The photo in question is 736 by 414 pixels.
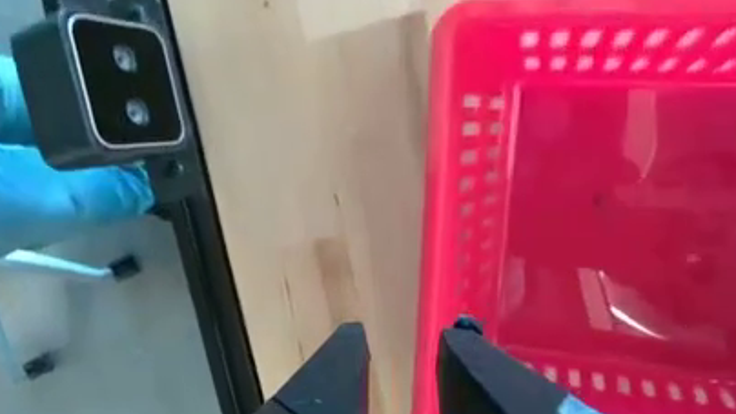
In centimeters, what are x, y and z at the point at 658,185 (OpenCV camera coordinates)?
(8.8, -0.6, 18.4)

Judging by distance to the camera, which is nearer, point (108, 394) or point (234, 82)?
point (234, 82)

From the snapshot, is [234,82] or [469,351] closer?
[469,351]

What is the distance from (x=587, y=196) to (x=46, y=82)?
0.564 feet

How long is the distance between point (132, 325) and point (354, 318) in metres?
1.133

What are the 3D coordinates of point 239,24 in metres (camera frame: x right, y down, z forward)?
(-0.047, -0.066, 0.218)

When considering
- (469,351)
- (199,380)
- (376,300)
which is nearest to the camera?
(469,351)

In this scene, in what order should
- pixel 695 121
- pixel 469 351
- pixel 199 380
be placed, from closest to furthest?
1. pixel 469 351
2. pixel 695 121
3. pixel 199 380

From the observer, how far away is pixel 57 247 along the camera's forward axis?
1.238 m

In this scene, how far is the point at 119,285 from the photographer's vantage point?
3.980 feet

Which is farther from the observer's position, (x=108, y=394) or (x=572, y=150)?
(x=108, y=394)

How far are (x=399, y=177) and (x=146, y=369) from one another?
1.178 metres

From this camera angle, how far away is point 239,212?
228 mm

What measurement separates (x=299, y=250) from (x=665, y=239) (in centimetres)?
12.4

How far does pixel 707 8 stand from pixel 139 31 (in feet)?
0.554

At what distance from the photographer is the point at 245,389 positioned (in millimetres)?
241

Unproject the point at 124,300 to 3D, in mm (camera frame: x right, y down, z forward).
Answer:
(-512, 196, 1216)

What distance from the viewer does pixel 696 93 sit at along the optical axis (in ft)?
0.583

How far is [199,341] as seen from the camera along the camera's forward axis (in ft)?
3.860

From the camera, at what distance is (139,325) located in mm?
1214

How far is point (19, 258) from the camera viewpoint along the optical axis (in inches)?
45.46

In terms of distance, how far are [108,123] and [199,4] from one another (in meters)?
0.063

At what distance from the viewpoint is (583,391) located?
0.184 m
